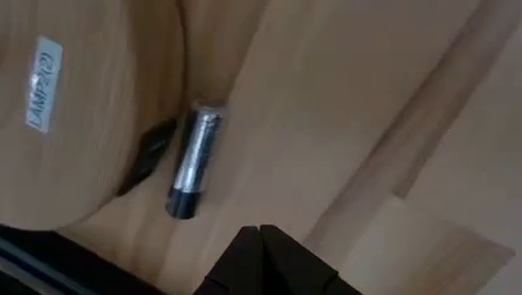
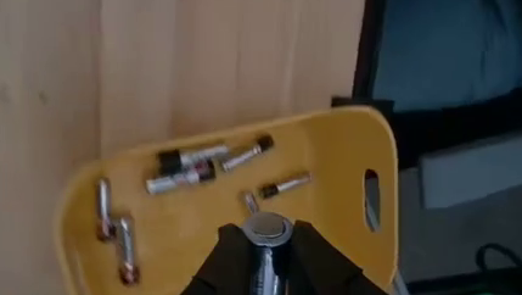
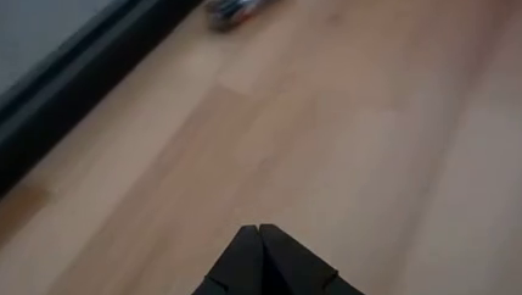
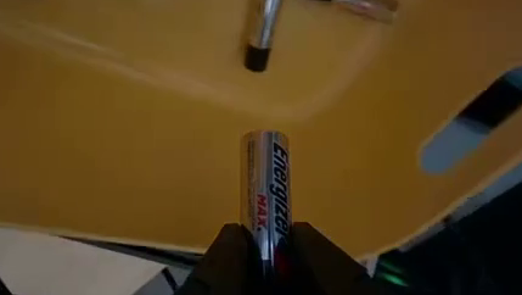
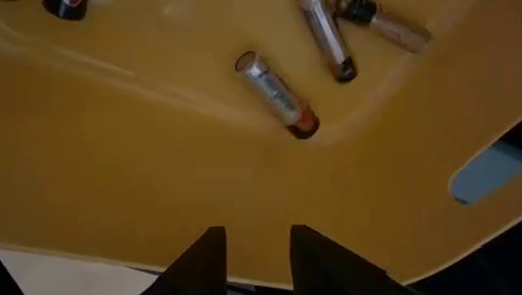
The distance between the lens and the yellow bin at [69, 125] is 0.14 metres.
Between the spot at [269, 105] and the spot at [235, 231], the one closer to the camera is the spot at [235, 231].
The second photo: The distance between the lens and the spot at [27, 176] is 0.24 metres.
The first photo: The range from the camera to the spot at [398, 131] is 0.14 metres.
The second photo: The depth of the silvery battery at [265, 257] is 0.09 metres.
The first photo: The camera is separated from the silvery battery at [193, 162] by 0.15 metres.
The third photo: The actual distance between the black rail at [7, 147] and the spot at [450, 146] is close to 0.16 metres.
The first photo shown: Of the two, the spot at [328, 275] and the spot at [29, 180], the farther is the spot at [29, 180].
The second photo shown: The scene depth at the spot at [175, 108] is 0.27 metres.
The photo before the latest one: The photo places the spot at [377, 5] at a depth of 0.17 metres.
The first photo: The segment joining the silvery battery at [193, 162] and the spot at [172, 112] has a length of 0.02 metres.
